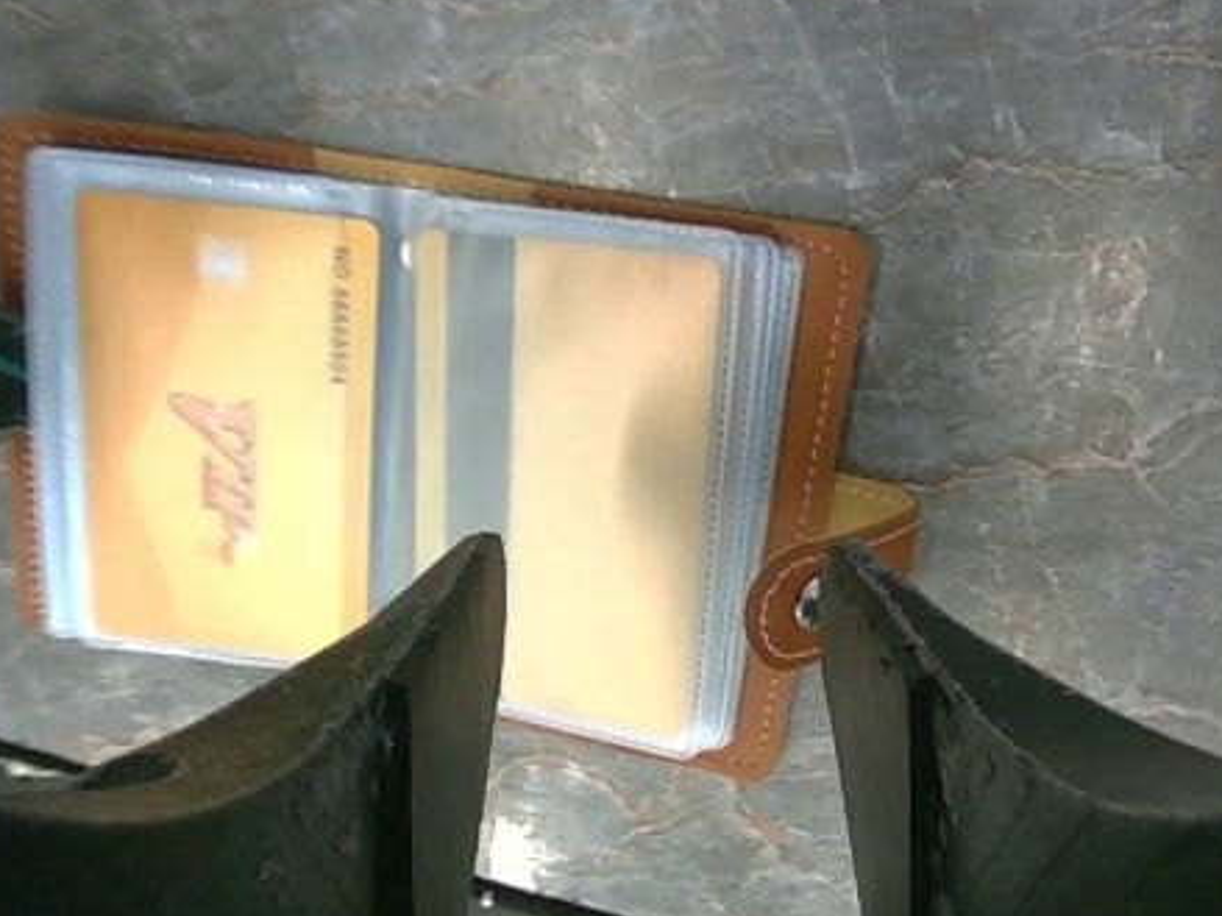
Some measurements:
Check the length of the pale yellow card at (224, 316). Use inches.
About 3.4 inches
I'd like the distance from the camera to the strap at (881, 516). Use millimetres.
About 188 millimetres
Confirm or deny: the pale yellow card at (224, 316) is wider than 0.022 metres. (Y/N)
Y
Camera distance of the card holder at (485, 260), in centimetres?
About 18.4 centimetres
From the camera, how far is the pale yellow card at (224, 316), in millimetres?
About 194 millimetres
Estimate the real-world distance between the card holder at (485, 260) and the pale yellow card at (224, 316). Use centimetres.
About 5.0 centimetres
